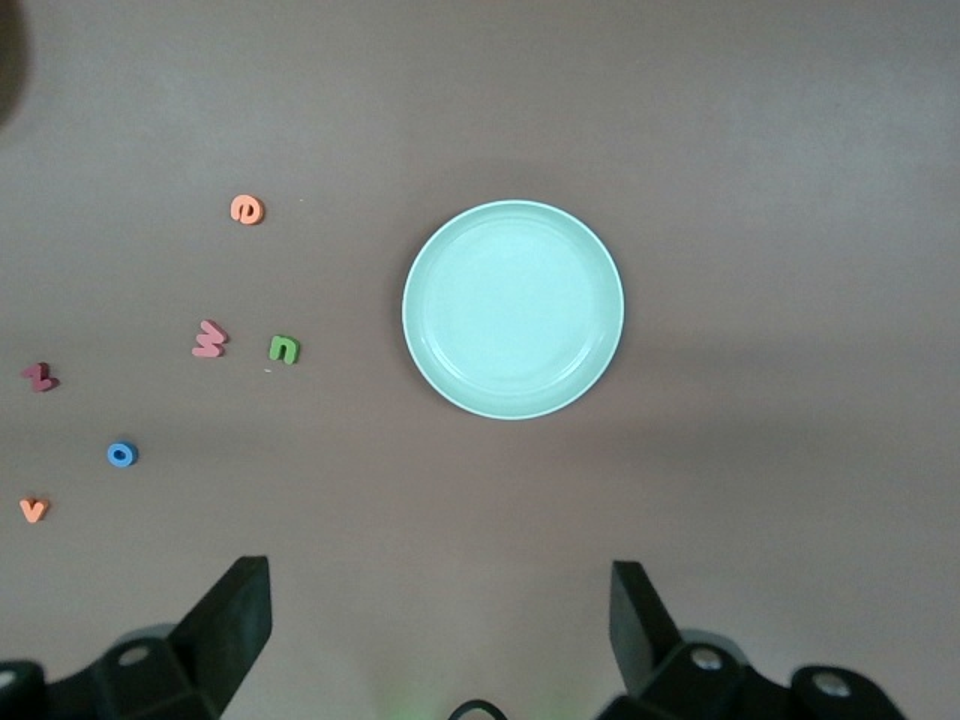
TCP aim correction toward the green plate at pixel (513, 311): 1.7 inches to the right / 2.5 inches up
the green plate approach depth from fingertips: 15.2 inches
